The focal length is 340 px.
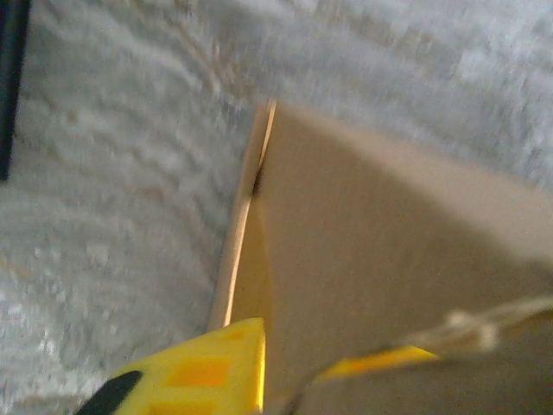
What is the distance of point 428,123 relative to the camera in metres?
0.227

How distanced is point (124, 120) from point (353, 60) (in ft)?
0.483

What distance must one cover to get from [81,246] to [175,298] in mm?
45

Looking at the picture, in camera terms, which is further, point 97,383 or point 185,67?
point 185,67

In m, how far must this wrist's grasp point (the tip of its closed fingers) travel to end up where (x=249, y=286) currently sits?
0.056

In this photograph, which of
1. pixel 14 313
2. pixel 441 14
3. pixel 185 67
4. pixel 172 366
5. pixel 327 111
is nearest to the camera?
pixel 172 366

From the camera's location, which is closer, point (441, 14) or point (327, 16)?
point (327, 16)

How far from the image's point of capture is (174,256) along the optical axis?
0.152 m

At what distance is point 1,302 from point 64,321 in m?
0.023

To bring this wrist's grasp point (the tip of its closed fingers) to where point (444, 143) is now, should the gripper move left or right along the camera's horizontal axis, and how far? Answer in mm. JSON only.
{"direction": "right", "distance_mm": 109}

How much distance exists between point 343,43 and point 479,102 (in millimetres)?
115

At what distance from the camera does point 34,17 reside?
163 millimetres

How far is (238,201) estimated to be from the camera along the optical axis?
0.169m

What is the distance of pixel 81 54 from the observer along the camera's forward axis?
0.165 meters

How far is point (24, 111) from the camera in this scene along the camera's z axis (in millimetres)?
149

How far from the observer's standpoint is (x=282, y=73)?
0.659 feet

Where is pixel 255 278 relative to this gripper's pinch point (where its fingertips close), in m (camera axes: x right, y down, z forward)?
(-0.012, -0.005, 0.053)

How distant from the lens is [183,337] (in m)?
0.144

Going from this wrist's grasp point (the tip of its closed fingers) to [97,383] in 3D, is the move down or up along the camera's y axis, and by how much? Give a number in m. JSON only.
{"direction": "down", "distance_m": 0.033}

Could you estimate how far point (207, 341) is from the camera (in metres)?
0.075

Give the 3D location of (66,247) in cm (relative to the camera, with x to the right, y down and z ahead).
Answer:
(-8.9, 1.6, 14.0)

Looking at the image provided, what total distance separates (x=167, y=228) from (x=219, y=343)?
0.301ft

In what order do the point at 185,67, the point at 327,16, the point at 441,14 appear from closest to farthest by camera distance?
1. the point at 185,67
2. the point at 327,16
3. the point at 441,14

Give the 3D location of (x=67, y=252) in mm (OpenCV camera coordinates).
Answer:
(-88, 18, 139)

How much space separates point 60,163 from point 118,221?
3.6 cm

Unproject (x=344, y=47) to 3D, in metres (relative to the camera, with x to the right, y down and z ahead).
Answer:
(0.042, -0.106, 0.223)

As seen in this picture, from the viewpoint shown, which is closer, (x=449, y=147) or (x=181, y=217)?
(x=181, y=217)
